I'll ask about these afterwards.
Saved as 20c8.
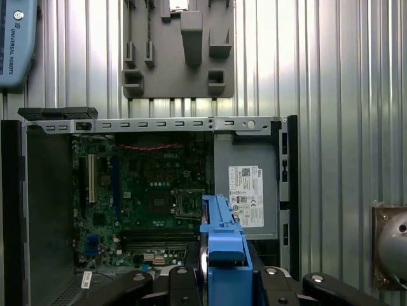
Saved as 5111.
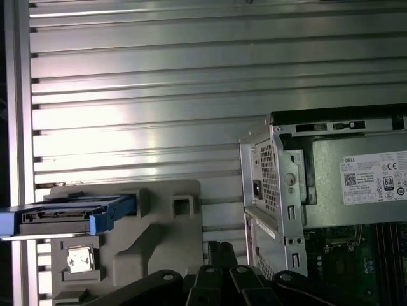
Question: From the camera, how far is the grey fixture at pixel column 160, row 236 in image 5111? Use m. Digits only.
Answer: 0.36

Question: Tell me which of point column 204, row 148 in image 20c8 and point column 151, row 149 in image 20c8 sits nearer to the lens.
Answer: point column 151, row 149 in image 20c8

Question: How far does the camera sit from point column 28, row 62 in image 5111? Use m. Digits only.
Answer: 0.38

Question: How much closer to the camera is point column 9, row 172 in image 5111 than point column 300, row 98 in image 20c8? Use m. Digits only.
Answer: 0.11

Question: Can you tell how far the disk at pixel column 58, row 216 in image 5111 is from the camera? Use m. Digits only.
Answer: 0.22

